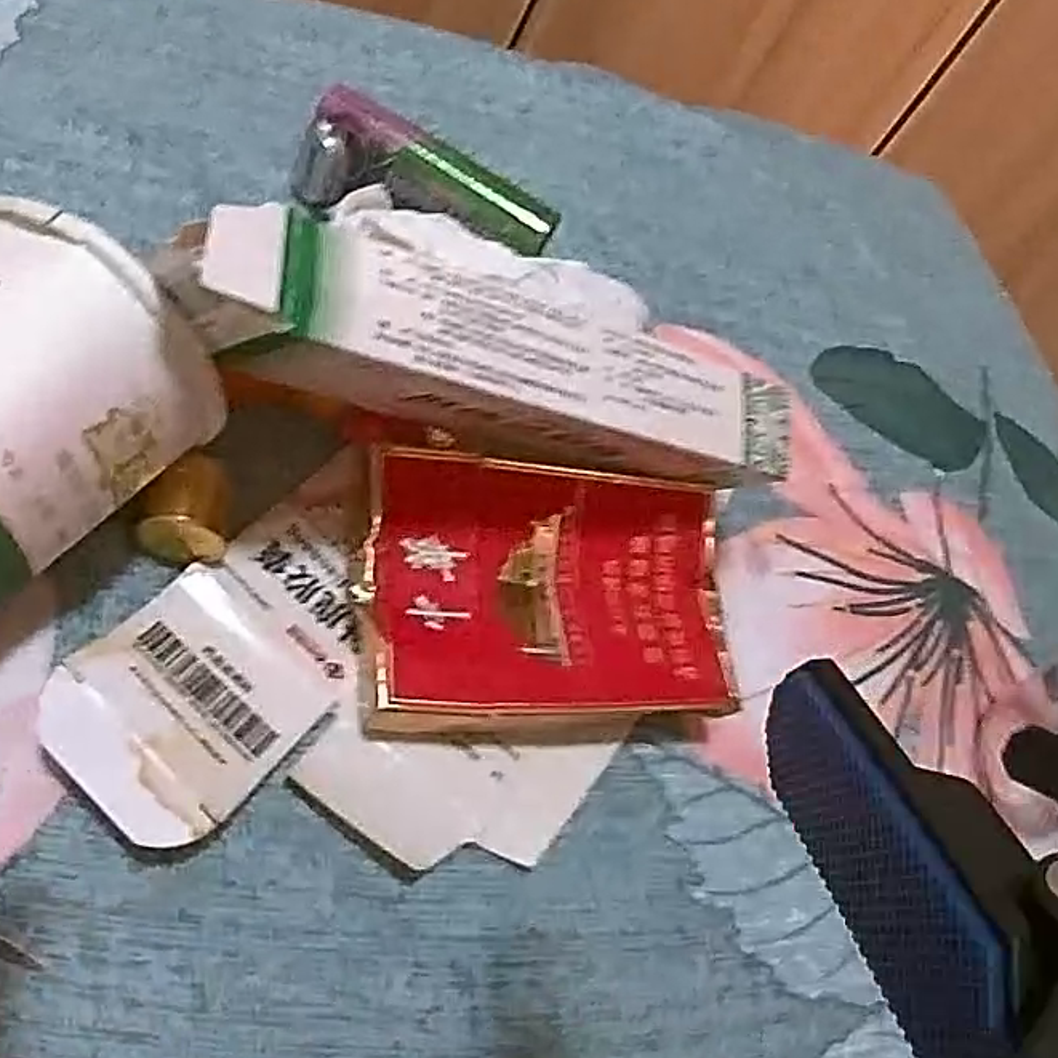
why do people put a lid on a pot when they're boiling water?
it keeps the heat in so the water boils faster.

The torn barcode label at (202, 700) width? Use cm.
Approximately 5 centimetres.

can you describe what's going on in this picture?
a messy pile of small packaging sits on a blue cloth printed with pink flowers and leaves. there's a red packet with gold edges, a long white and green box, some white printed packaging with a barcode, and a white cup-like container at the left. a dark gripper finger with a blue pad shows at the lower right, and there's brown wood past the edge of the cloth.

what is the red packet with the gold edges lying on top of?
it's lying on some pale, flat pieces of packaging.

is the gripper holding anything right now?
nothing that can be seen

